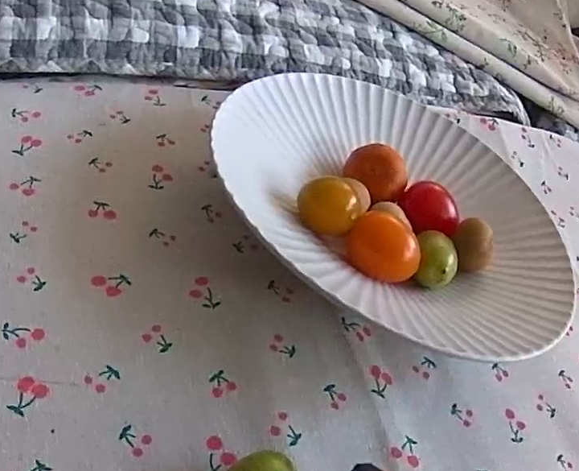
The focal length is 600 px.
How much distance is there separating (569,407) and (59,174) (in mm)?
304

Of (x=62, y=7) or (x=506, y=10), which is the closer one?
(x=62, y=7)

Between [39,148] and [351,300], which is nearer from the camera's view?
[351,300]

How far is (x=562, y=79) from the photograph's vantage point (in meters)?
0.54

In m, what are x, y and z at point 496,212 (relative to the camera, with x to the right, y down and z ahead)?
(0.130, -0.017, 0.360)

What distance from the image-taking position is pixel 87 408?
8.34 inches

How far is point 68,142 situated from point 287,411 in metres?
0.19

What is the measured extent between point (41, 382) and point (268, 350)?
0.10 m

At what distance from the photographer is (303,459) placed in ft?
0.74

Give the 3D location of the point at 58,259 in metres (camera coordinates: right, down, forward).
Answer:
(-0.105, 0.010, 0.259)

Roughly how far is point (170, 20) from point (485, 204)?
23.8cm

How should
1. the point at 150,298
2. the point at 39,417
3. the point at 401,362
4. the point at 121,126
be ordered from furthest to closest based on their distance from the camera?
1. the point at 121,126
2. the point at 401,362
3. the point at 150,298
4. the point at 39,417

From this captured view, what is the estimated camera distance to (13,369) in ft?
0.70

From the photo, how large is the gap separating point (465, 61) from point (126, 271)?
0.38m

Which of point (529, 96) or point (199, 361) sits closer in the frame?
point (199, 361)

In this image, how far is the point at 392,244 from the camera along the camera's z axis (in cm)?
28.8

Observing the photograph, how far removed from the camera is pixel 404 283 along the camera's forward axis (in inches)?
12.07

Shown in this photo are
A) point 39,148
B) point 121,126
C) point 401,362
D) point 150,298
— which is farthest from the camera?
point 121,126

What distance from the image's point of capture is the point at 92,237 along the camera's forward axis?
10.82 inches

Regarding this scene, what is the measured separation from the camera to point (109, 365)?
0.23m

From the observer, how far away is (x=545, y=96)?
1.710ft

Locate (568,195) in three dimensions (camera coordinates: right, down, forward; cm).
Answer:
(23.9, -4.1, 47.0)

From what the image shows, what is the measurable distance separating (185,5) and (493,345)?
29.9 cm
